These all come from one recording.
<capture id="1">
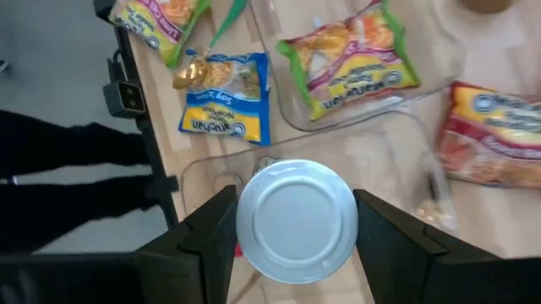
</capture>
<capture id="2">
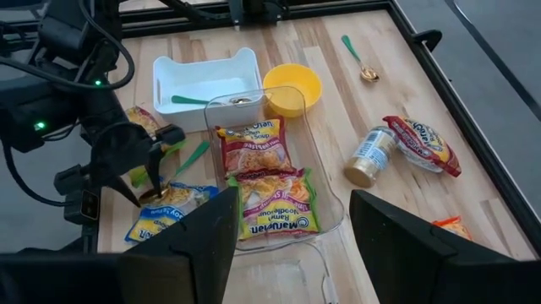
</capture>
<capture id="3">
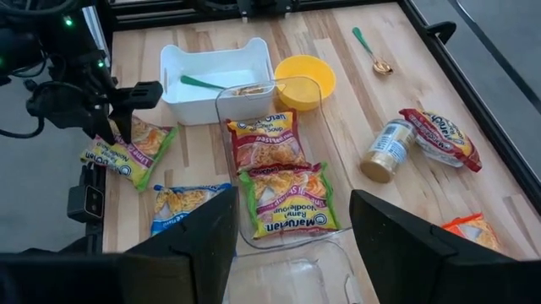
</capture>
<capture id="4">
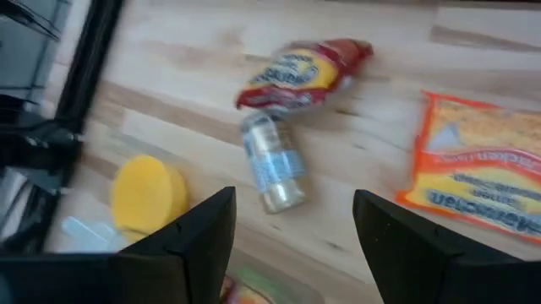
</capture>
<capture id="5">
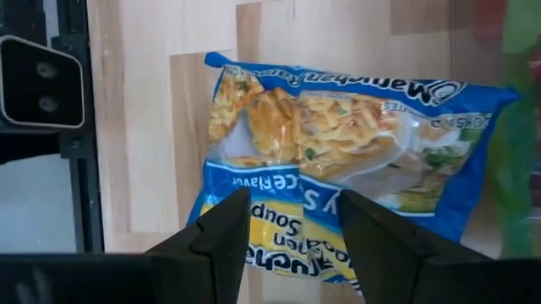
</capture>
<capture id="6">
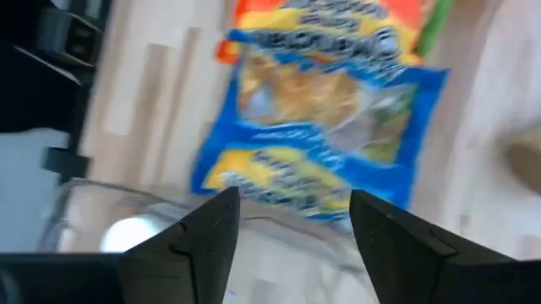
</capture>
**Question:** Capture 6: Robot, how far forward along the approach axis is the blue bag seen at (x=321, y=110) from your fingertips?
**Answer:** About 5.9cm.

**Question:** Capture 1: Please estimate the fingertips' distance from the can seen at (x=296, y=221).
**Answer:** About 1.5cm.

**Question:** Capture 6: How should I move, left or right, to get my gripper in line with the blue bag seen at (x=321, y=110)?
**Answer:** Right.

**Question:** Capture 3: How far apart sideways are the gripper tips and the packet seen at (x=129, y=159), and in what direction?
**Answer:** Left by 24.6cm.

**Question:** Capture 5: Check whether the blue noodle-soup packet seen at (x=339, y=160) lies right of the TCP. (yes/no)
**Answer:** Yes.

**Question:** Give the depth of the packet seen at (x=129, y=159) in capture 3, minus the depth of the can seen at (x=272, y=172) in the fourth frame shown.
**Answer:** 15.8cm.

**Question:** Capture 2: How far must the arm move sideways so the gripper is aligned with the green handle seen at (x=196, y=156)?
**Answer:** Left by 15.4cm.

